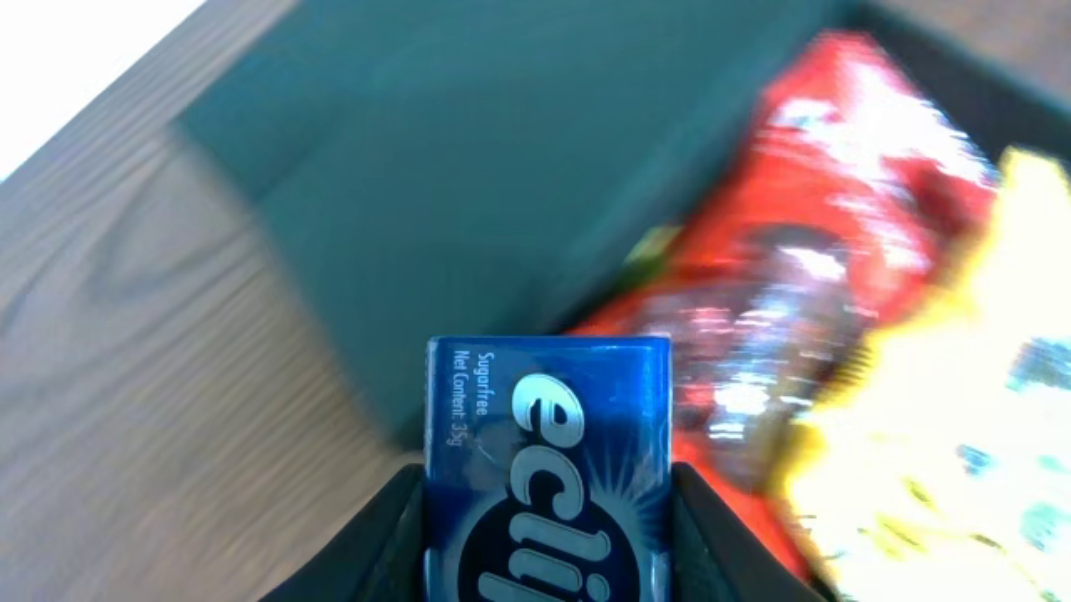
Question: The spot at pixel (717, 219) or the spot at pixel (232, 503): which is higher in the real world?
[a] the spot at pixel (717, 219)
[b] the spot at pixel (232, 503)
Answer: a

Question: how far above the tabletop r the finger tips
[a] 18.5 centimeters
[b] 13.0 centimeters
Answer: b

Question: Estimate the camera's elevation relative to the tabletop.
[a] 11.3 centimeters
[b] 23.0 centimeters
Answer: b

